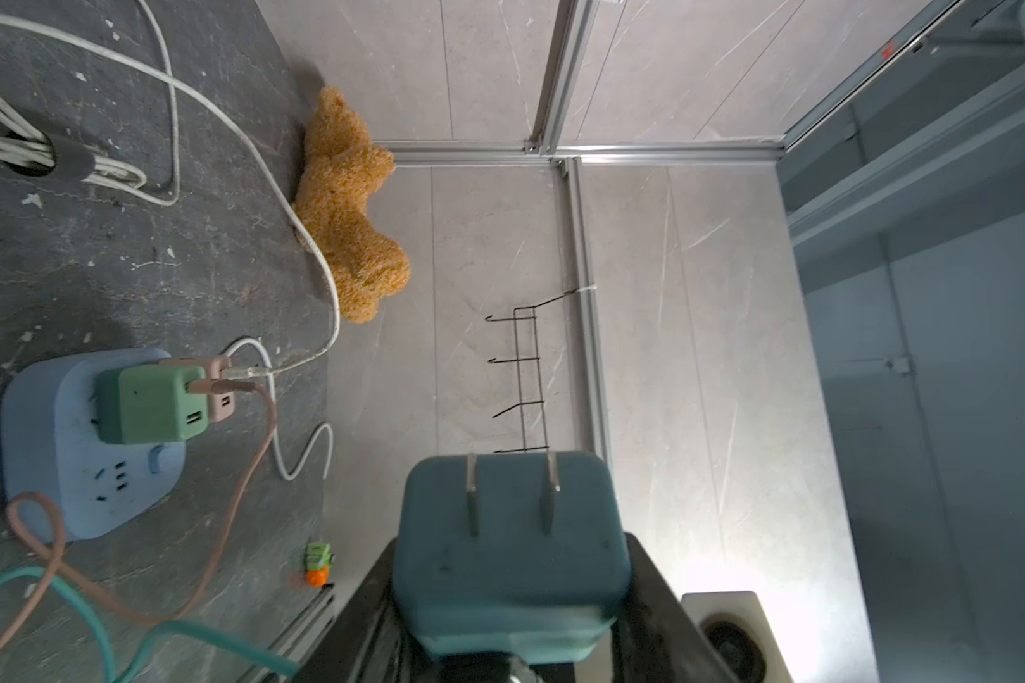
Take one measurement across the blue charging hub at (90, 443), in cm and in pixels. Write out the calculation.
True span ≈ 9.7 cm
Edge pixels: (77, 354), (104, 533)
Apparent span = √((104 − 77)² + (533 − 354)²) = 181 px
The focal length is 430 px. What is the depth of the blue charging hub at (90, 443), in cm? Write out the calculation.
Depth = focal length × true span ÷ apparent span = 430 × 9.7 ÷ 181 = 23.0 cm
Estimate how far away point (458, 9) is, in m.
0.574
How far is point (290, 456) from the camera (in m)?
0.566
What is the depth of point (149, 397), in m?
0.241
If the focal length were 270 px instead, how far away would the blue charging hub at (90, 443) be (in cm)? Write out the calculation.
Depth = focal length × true span ÷ apparent span = 270 × 9.7 ÷ 181 = 14.5 cm
